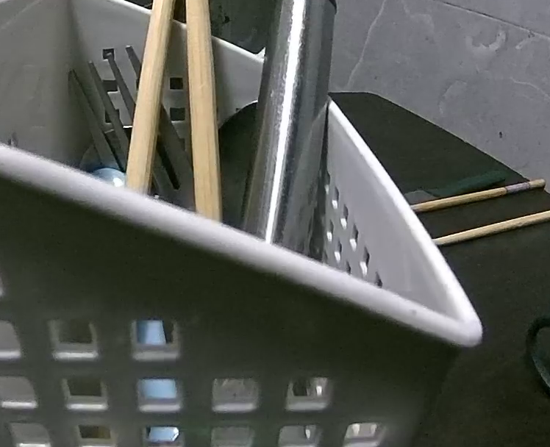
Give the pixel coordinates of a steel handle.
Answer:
[291,101]

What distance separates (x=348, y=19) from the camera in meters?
0.73

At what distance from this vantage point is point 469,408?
0.809ft

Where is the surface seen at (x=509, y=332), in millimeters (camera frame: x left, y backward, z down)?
(-139, -300, 58)

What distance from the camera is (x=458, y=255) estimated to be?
0.37 meters

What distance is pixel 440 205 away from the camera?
43.0 centimetres

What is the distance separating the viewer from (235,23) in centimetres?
84.9

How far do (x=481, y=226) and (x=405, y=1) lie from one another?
0.35m

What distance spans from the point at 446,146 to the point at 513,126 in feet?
0.25

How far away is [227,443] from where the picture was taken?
86 mm

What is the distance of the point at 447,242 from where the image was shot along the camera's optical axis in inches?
14.99

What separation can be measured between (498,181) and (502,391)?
0.27 meters

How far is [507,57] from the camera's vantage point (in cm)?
51.2

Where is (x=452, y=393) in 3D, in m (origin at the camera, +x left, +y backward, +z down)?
(-0.090, -0.254, 0.080)
